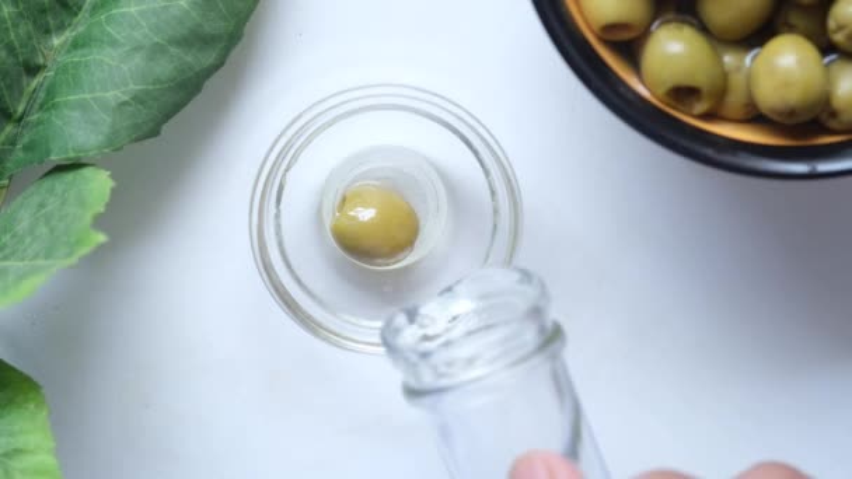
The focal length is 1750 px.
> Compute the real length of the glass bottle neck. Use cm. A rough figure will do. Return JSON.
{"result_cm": 4}
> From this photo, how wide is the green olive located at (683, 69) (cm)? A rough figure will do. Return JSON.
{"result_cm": 2}
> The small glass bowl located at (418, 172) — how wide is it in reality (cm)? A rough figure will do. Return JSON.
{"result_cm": 7}
